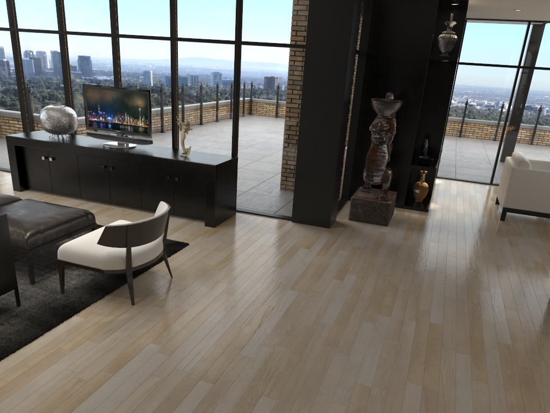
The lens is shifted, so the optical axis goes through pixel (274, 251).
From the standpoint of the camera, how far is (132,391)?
280cm

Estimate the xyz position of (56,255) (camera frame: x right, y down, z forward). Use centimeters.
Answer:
(-208, 4, 452)

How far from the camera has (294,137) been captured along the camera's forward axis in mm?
5687

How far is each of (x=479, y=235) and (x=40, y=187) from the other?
5.78 meters

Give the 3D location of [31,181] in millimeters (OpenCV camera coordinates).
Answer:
(-3292, -952, 6407)

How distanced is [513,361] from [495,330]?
16.6 inches

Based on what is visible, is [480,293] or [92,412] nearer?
[92,412]

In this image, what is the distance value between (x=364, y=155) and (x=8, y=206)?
4.57 meters

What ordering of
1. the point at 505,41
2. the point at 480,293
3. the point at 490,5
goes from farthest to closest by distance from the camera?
1. the point at 505,41
2. the point at 490,5
3. the point at 480,293

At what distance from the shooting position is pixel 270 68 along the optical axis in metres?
5.51

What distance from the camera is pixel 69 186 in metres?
6.21

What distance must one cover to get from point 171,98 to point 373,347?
427cm

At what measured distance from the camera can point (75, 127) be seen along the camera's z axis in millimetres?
6225

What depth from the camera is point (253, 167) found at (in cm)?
600

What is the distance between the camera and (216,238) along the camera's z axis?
17.2 feet

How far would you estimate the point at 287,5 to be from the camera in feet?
17.1

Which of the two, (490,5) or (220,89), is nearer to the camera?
(220,89)

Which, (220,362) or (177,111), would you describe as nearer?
(220,362)

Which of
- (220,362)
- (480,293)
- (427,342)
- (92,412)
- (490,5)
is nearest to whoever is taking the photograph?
(92,412)

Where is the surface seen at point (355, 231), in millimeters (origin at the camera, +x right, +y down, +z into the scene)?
(985, -249, 5778)

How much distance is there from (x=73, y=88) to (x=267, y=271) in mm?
4146

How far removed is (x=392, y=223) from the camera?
616 cm

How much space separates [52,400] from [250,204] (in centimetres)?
391
